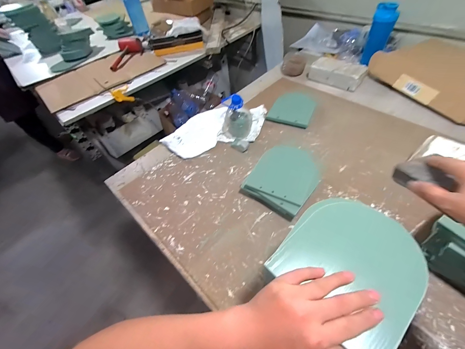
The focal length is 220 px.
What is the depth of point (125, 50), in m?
1.267
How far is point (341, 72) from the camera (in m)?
0.877
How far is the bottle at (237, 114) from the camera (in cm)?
72.6
